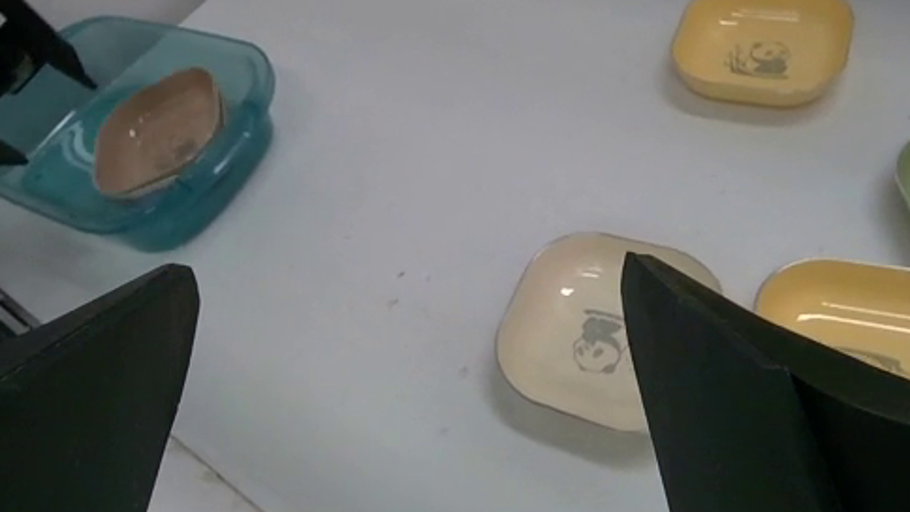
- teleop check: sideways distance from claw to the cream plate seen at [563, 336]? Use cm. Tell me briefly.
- It comes to 10.1 centimeters to the right.
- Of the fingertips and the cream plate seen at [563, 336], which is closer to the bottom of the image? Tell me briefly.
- The cream plate seen at [563, 336] is nearer the bottom of the image than the fingertips.
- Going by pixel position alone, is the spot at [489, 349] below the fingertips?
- Yes.
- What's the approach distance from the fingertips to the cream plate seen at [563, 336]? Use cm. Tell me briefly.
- It's 18.2 centimeters.
